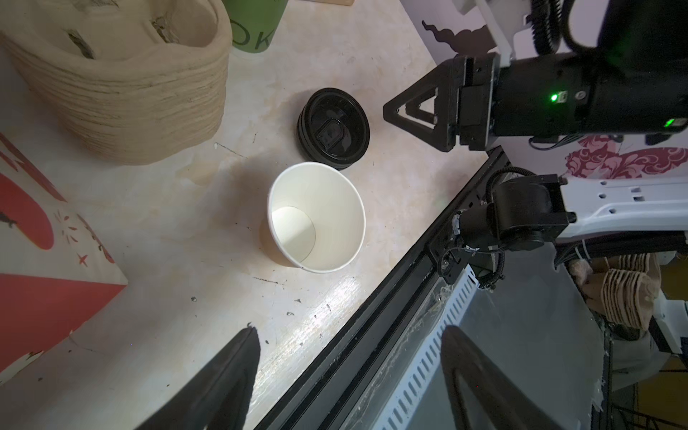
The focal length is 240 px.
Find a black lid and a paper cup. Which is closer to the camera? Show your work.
Black lid: at (333, 127), depth ≈ 32.6 cm
Paper cup: at (316, 214), depth ≈ 27.4 cm
Depths: 27.4 < 32.6
Answer: paper cup
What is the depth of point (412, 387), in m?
0.299
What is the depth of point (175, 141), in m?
0.186
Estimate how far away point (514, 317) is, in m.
0.442
